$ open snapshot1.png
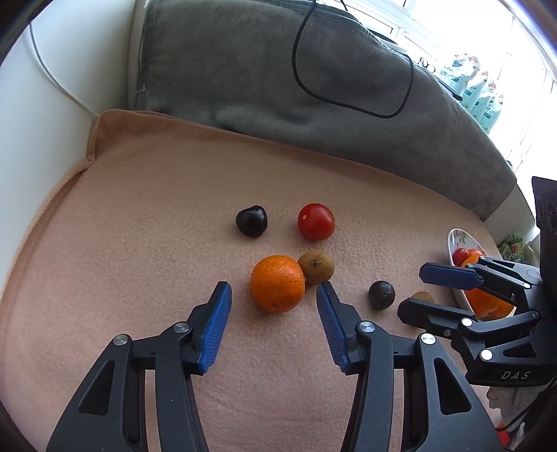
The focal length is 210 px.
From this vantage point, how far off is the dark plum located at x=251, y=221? 6.4 inches
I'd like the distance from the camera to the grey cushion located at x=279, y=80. 7.9 inches
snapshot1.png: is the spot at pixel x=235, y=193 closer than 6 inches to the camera nope
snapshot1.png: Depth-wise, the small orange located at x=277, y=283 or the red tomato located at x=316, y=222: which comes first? the small orange
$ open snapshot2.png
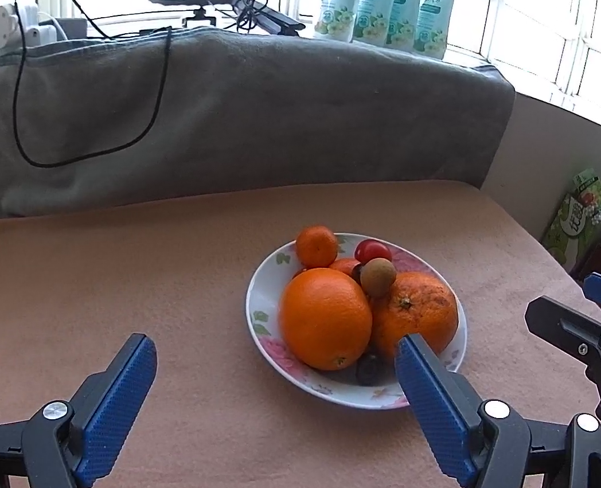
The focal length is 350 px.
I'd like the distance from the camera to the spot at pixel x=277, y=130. 14.4 inches
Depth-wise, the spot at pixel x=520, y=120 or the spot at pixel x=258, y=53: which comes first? the spot at pixel x=258, y=53
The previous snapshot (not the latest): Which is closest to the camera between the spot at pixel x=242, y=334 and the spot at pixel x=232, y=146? the spot at pixel x=242, y=334
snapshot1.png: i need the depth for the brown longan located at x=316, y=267 5.7 inches
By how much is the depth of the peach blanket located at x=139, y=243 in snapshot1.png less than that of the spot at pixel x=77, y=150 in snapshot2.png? 6.7 inches
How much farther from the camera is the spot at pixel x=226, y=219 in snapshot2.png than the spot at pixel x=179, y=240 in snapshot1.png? 9.2 inches
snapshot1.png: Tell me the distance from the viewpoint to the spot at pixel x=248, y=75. 7.9 inches
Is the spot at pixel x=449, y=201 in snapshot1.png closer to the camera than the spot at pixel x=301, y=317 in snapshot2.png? nope
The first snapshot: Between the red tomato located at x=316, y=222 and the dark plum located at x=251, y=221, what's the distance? 2.0 inches
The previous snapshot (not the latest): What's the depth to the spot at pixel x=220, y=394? 3.5 inches
